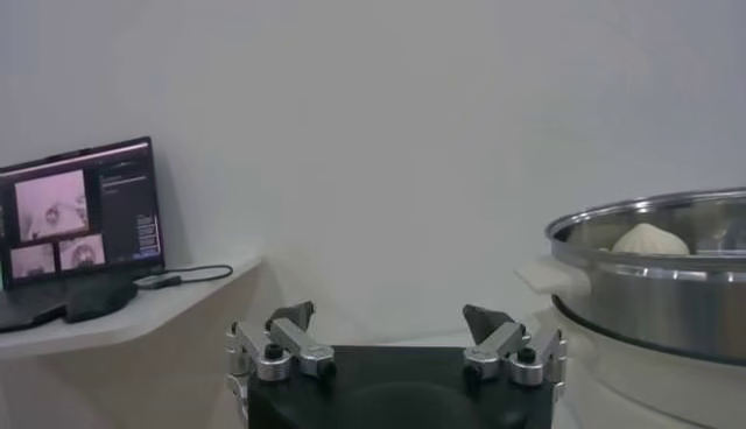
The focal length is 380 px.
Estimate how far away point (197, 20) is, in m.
0.71
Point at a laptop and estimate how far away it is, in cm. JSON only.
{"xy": [82, 240], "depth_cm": 74.3}
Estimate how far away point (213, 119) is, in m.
0.73
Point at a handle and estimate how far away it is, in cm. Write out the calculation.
Location: (553, 278)
Edges: (516, 273), (587, 277)
Size in pixels = √((587 - 516)² + (277 - 273)²) = 71 px
True size ≈ 6.5 cm
Depth = focal length × true size / size in pixels = 380 × 6.5 / 71 = 34.8 cm
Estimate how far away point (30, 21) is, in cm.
76.5
